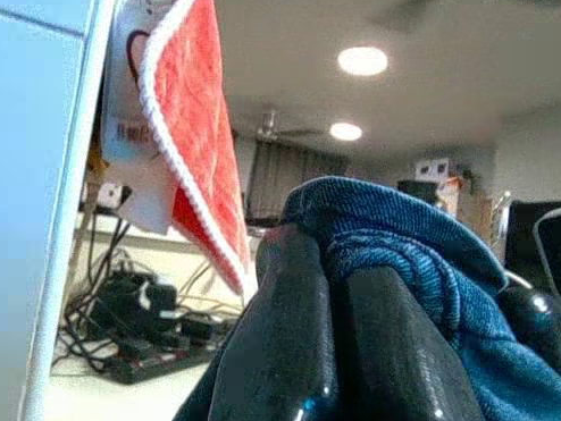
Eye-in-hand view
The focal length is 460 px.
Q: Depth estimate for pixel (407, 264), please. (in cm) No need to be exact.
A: Around 9 centimetres
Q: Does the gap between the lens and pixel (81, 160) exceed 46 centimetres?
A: No
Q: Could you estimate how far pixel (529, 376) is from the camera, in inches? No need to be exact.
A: Around 4 inches
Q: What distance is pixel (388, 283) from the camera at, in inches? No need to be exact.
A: Around 3 inches
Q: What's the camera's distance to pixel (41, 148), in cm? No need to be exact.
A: Around 26 centimetres
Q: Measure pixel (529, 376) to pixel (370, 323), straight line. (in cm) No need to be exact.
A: Around 4 centimetres
